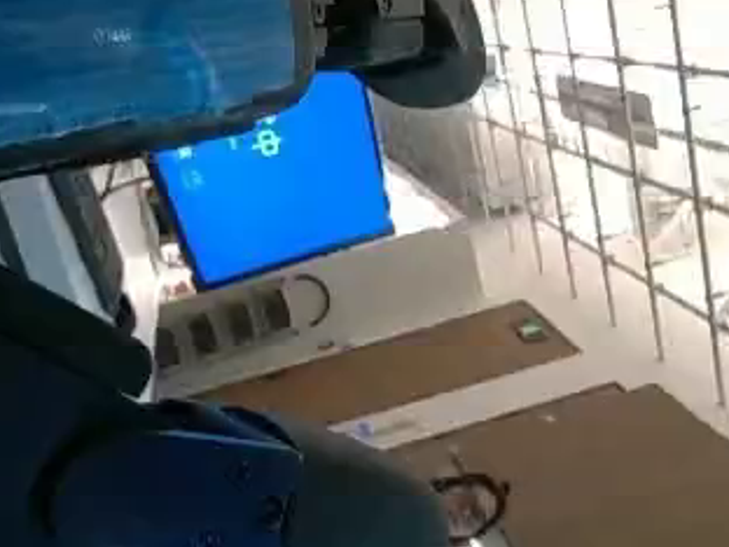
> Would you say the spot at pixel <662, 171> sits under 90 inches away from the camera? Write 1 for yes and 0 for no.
0
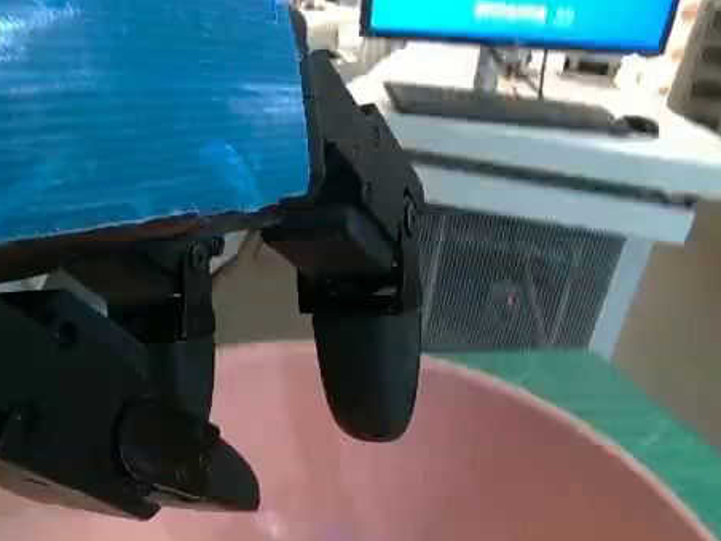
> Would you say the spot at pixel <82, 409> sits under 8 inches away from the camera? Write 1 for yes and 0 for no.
1
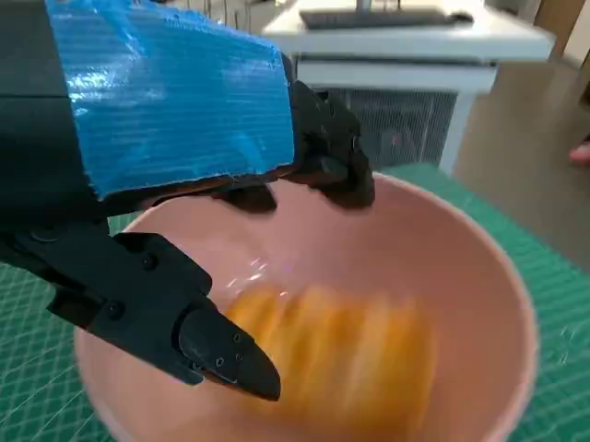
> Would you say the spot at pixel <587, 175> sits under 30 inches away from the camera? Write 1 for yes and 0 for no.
0
